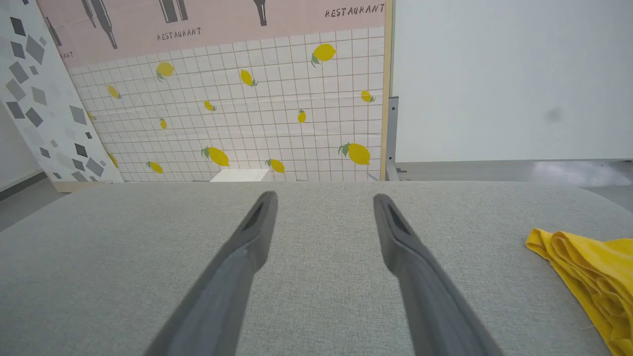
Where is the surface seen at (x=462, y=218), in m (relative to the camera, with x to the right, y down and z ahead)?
(0.190, 0.054, 0.320)

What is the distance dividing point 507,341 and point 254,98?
2.949ft

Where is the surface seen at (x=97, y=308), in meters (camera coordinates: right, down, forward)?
(-0.230, 0.136, 0.245)

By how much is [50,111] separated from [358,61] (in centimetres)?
139.7

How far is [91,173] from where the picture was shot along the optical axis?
1226 millimetres

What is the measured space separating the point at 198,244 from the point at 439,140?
993 mm

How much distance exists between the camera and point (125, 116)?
1013 mm

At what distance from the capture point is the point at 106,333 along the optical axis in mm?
221

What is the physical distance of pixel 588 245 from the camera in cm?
22.6

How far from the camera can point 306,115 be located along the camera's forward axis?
34.91 inches

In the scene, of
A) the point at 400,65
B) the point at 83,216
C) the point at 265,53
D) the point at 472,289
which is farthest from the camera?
the point at 400,65

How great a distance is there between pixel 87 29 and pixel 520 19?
60.02 inches

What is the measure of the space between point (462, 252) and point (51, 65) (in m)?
1.533

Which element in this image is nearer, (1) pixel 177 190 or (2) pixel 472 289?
(2) pixel 472 289

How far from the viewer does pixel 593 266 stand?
204mm

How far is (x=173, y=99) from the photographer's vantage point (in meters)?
0.940

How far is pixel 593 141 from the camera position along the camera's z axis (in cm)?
91.4

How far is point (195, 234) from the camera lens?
334 millimetres

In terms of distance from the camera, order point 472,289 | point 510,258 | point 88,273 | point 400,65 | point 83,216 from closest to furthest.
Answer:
point 472,289
point 510,258
point 88,273
point 83,216
point 400,65

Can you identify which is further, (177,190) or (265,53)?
(265,53)

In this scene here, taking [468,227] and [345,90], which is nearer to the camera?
[468,227]

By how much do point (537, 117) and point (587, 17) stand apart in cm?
34.4

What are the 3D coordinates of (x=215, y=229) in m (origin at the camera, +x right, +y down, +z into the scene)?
(-0.142, 0.073, 0.340)
